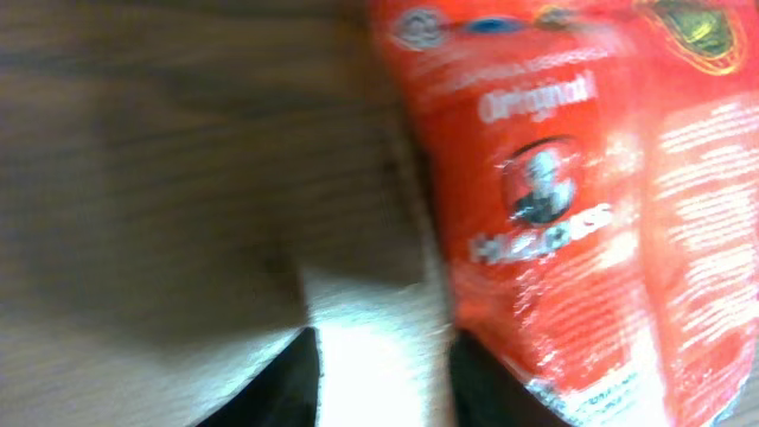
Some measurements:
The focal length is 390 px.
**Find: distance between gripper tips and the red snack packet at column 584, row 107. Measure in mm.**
Something like 73 millimetres.

